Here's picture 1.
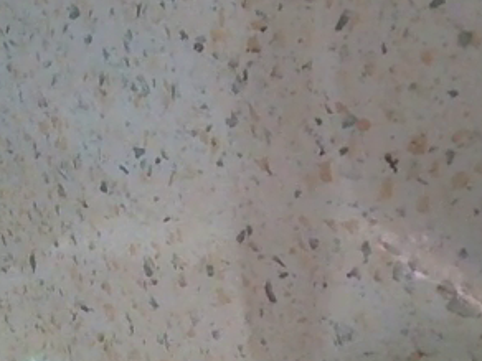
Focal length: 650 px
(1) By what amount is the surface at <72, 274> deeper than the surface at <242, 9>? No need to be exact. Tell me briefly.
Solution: 6 centimeters, approximately.
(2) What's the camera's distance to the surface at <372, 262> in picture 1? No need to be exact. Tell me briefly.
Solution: Somewhere near 10 centimeters.
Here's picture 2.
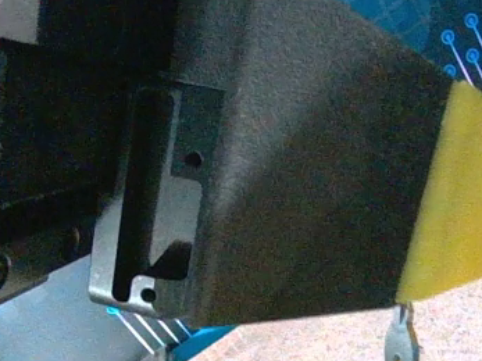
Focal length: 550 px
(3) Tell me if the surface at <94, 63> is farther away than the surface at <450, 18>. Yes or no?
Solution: No
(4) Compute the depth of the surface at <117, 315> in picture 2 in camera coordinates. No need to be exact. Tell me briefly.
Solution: 71 centimeters from the camera.
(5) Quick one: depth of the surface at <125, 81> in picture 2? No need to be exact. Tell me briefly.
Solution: Around 9 centimeters.
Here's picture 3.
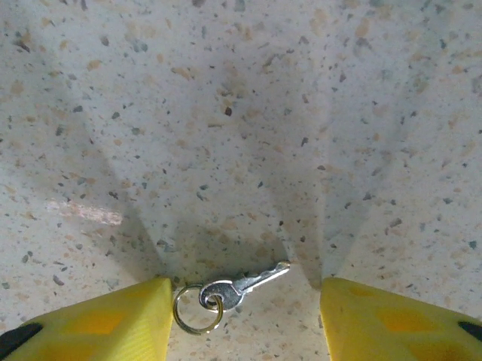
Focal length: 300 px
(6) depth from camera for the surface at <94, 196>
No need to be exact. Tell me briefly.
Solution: Somewhere near 8 centimeters.
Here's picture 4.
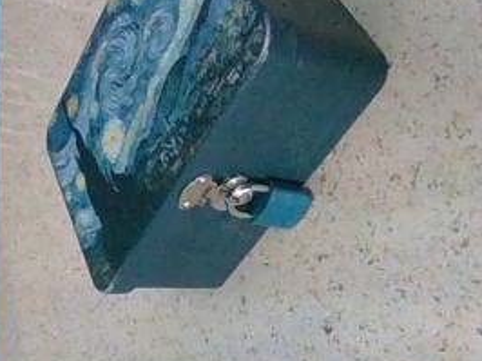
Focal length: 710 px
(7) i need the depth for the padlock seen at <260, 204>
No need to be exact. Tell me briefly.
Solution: Its depth is about 35 centimeters.
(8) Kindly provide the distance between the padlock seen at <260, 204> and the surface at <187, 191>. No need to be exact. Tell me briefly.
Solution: It comes to 4 centimeters.
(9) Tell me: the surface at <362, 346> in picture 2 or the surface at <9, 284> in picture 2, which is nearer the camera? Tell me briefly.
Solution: Going with the surface at <9, 284> in picture 2.
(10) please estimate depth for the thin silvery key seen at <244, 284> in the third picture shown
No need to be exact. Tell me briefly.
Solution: 9 centimeters or so.
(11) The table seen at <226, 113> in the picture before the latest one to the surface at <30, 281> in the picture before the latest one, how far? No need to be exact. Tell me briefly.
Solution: I'd say 8 centimeters.
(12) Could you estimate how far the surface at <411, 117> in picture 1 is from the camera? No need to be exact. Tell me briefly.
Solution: About 9 centimeters from the camera.
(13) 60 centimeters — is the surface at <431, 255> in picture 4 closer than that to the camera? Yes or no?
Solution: Yes
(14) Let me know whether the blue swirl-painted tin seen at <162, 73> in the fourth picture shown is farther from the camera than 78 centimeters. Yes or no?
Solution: No
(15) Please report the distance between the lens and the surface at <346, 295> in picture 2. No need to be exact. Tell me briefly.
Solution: I'd say 8 centimeters.
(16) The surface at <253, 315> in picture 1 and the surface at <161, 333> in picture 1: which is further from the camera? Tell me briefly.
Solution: The surface at <161, 333> in picture 1 is further.
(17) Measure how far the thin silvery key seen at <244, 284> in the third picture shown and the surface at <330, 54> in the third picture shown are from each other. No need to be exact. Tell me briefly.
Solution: Straight line: 7 centimeters.
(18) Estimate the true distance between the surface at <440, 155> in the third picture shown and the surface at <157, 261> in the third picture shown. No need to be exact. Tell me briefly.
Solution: About 9 centimeters.
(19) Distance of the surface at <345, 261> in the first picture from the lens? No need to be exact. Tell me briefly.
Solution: 10 centimeters.
